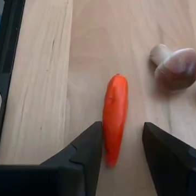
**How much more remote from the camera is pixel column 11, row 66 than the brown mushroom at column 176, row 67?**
31 millimeters

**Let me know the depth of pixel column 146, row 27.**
119 millimeters

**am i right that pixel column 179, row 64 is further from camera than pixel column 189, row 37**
no

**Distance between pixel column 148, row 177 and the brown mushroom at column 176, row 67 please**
60 millimeters

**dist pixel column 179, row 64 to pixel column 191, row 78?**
10 millimeters

